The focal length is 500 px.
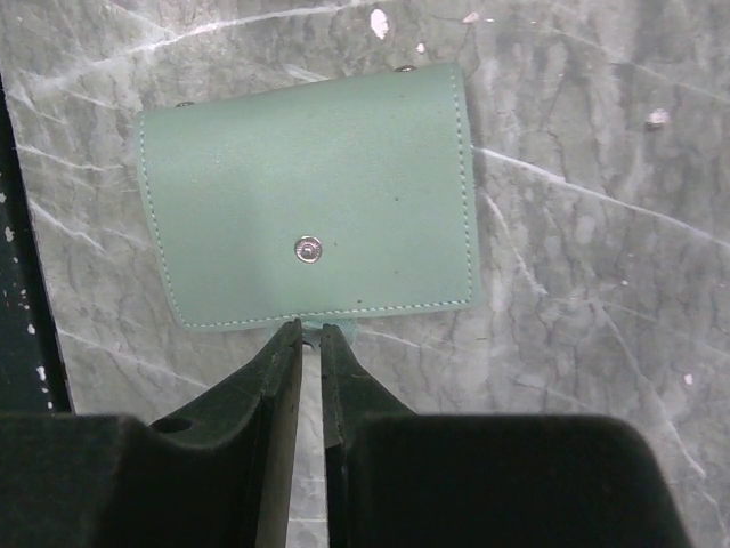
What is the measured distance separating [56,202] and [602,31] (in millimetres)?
198

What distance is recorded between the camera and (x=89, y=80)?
164 millimetres

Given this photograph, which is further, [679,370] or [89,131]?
[679,370]

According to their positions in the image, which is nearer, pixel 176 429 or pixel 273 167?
pixel 176 429

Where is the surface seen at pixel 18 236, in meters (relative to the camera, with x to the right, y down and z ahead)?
(-0.137, -0.015, 0.184)

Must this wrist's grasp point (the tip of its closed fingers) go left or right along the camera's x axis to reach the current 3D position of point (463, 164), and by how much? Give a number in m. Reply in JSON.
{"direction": "right", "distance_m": 0.046}

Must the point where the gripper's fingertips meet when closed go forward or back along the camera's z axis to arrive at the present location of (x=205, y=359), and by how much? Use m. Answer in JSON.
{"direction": "forward", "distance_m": 0.050}

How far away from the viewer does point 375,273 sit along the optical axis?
0.16m

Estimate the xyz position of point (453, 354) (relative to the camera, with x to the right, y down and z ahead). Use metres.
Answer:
(0.034, 0.031, 0.195)

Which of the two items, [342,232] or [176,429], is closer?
[176,429]

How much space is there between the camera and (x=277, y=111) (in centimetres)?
15.1

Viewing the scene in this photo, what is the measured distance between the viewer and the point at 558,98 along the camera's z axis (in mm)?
164

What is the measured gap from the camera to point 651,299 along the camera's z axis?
18.6cm

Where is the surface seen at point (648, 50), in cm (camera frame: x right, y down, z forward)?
(8.8, -6.9, 15.9)

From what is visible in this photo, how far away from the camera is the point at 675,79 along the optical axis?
0.531 ft

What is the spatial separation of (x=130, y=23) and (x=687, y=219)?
7.86 inches

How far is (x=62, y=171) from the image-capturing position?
175 millimetres

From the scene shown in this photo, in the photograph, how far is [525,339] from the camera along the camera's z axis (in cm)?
19.2

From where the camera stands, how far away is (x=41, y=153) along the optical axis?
17.3 cm

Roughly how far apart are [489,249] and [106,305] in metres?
0.15

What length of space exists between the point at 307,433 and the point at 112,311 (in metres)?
0.10

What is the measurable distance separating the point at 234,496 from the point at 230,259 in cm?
11.8

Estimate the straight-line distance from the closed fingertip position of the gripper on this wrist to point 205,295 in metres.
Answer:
0.04

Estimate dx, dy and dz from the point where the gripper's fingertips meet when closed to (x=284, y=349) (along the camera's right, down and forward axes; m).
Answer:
(-0.002, 0.000, -0.032)

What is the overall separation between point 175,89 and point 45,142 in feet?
0.18

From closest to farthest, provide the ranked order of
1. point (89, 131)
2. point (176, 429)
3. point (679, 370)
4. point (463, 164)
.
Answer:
point (176, 429), point (463, 164), point (89, 131), point (679, 370)

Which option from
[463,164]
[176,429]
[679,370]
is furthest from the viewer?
[679,370]
